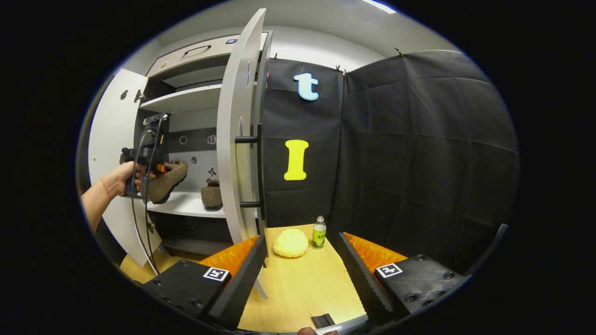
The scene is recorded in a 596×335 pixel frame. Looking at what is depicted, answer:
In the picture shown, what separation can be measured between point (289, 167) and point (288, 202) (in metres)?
0.313

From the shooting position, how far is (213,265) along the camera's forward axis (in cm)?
7.3

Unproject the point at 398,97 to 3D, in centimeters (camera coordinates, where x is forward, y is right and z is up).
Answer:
(61.5, 57.2, 47.9)

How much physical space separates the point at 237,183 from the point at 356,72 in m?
1.281

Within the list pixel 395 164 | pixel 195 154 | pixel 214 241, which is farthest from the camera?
pixel 395 164

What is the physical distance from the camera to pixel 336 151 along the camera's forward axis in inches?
47.20

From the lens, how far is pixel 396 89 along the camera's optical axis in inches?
24.12

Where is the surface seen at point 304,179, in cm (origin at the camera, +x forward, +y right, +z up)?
(116.4, 4.1, -7.3)

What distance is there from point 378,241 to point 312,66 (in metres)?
1.626

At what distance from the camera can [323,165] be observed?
119.0 cm

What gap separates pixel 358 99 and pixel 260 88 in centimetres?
86.8

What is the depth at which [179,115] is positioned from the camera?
536 millimetres

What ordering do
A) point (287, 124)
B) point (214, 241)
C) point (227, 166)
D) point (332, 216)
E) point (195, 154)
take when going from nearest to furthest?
point (227, 166), point (214, 241), point (195, 154), point (287, 124), point (332, 216)

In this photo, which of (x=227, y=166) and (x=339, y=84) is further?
(x=339, y=84)

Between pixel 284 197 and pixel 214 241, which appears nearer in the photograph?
pixel 214 241

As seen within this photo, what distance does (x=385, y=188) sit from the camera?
79.9cm

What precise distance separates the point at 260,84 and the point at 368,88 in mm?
853

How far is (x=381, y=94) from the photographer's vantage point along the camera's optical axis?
2.387 ft

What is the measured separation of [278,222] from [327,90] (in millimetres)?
1301

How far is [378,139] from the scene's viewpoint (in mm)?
824

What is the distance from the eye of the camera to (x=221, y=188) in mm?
153

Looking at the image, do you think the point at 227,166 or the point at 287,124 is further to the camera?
the point at 287,124

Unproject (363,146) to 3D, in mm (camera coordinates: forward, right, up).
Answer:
(957, 447, 191)
